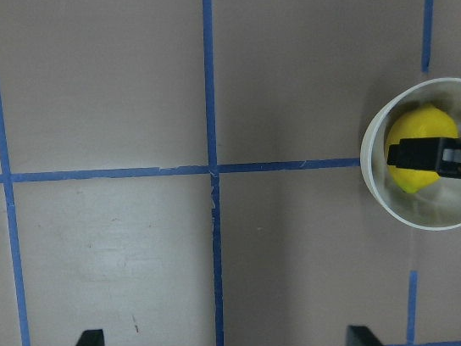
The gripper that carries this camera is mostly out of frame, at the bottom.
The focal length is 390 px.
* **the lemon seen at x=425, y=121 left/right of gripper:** right
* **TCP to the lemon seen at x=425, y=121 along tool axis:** 9.9 inches
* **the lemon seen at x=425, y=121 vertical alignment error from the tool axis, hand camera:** up by 4.1 inches
